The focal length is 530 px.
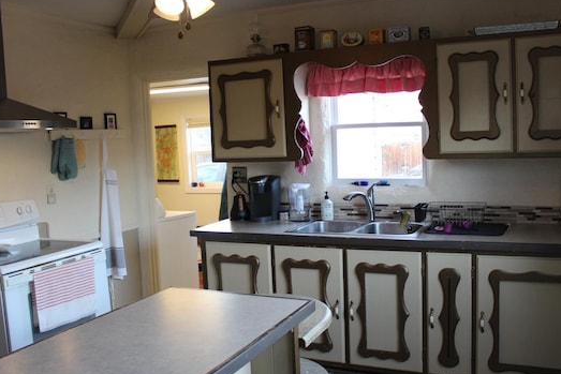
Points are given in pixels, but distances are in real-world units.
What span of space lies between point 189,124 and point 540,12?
5153 millimetres

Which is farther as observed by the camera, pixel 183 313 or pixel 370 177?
pixel 370 177

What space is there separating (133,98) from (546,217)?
3.19 meters

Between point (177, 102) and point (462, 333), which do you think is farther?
point (177, 102)

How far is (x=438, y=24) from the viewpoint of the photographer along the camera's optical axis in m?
3.37

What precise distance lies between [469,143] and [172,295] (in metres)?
1.98

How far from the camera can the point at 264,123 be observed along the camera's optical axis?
3605 mm

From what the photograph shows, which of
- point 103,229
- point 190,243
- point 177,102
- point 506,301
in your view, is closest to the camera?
point 506,301

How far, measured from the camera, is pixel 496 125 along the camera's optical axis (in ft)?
9.76

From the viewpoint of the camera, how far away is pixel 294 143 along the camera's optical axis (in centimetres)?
355

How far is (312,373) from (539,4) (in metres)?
2.53

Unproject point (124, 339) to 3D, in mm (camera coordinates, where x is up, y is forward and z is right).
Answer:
(-424, 1502, -433)

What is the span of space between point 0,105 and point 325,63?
6.44 feet

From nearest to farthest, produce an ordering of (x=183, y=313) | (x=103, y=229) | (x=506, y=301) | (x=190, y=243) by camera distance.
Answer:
(x=183, y=313)
(x=506, y=301)
(x=103, y=229)
(x=190, y=243)

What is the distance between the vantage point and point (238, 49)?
157 inches

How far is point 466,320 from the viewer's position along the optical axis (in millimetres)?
2896

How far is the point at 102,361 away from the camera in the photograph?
1358mm

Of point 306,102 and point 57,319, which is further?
point 306,102

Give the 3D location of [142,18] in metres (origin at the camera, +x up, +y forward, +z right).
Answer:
(1.25, 3.95, -1.02)

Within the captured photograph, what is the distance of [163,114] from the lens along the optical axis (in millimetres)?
7597

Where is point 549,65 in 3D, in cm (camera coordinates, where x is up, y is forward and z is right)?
(65, 284, 145)

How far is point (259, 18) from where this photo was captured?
3.87 metres

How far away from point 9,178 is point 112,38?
143 cm
